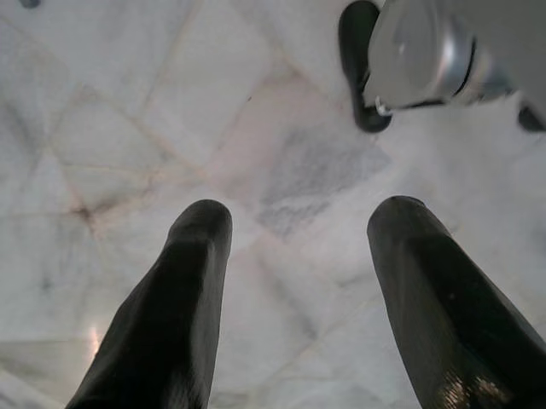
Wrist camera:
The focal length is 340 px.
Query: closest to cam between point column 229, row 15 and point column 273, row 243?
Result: Point column 229, row 15.
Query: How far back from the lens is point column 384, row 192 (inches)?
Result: Around 23.7 in.
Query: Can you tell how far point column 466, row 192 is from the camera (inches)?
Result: Around 23.2 in.
